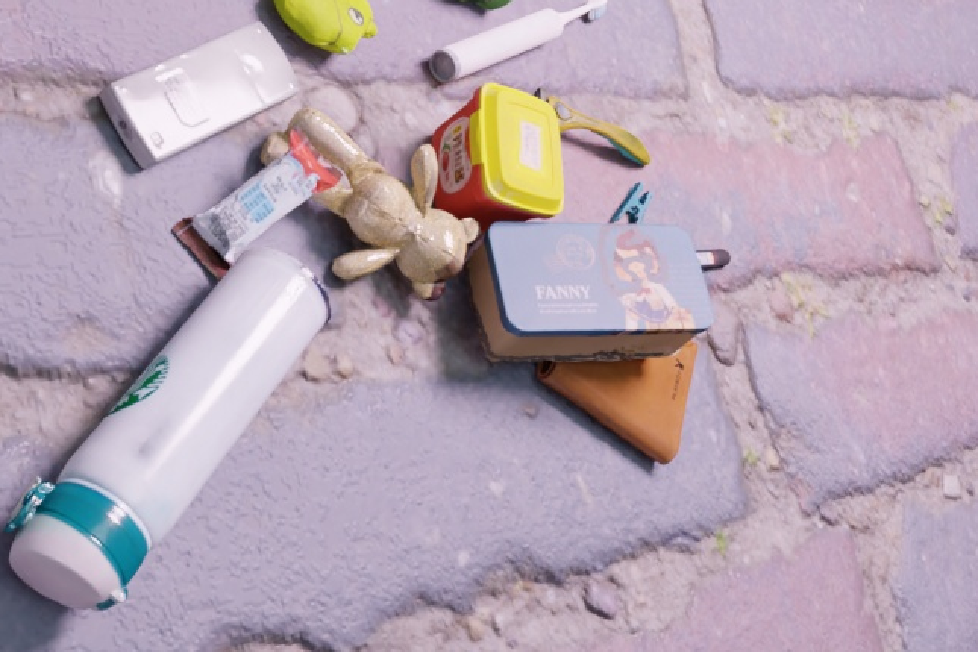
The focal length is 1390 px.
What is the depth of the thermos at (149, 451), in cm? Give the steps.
Opposite edges: (289, 254), (41, 596)
Real size parallel to the image plane ≈ 23.1 cm
Apparent size = √((289 - 41)² + (596 - 254)²) = 422 px
Distance from the camera = focal length × real size / apparent size = 1390 × 23.1 / 422 = 76.1 cm
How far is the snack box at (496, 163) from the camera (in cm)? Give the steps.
Opposite edges: (484, 84), (484, 228)
Real size parallel to the image plane ≈ 10.2 cm
Apparent size = 228 - 84 = 144 px
Distance from the camera = focal length × real size / apparent size = 1390 × 10.2 / 144 = 98.5 cm
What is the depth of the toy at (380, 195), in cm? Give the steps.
Opposite edges: (307, 107), (433, 299)
Real size parallel to the image plane ≈ 15.2 cm
Apparent size = √((433 - 307)² + (299 - 107)²) = 230 px
Distance from the camera = focal length × real size / apparent size = 1390 × 15.2 / 230 = 91.9 cm
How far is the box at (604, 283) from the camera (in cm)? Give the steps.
Opposite edges: (470, 291), (707, 286)
Real size parallel to the image plane ≈ 16.8 cm
Apparent size = √((707 - 470)² + (291 - 286)²) = 237 px
Distance from the camera = focal length × real size / apparent size = 1390 × 16.8 / 237 = 98.5 cm
